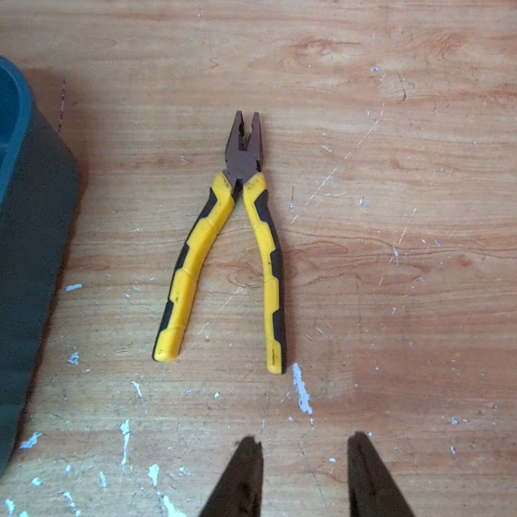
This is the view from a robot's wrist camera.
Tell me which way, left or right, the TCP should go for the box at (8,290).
Easy: left.
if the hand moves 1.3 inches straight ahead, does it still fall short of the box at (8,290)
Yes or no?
Yes.
